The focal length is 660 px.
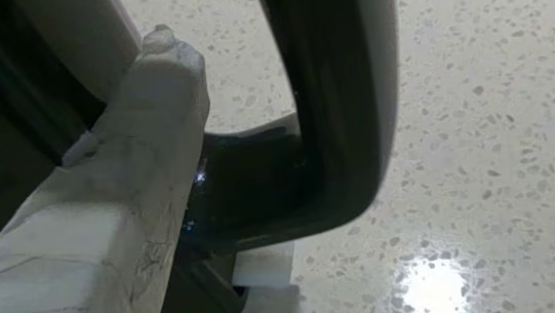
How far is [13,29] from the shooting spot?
0.093 metres

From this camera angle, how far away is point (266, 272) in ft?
0.720

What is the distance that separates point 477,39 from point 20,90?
0.199m

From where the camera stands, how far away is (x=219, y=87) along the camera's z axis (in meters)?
0.270

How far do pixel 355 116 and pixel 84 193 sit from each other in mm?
38

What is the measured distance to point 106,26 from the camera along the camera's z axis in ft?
0.374

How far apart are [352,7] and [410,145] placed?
16.4 cm

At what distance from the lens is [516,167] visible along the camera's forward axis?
225mm

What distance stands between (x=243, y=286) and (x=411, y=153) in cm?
7.4

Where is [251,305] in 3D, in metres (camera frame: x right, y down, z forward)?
(-0.007, 0.047, 0.219)

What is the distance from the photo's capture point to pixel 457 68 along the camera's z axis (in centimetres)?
25.1

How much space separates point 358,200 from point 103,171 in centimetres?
4.7

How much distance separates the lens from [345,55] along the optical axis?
0.086 m

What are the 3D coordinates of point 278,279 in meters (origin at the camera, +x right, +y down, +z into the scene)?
(0.001, 0.040, 0.219)

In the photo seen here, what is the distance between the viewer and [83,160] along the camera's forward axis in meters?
0.094

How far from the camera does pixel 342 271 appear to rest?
218 millimetres

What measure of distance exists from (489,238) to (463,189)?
0.066ft

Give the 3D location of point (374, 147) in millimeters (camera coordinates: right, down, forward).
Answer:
(16, -2, 105)
